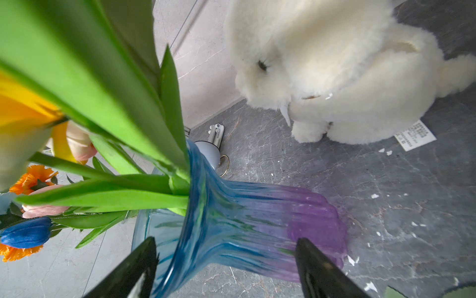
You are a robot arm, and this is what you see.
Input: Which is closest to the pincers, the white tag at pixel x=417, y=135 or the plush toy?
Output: plush toy
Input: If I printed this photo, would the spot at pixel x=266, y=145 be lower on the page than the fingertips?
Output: no
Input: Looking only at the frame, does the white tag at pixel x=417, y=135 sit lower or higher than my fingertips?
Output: higher
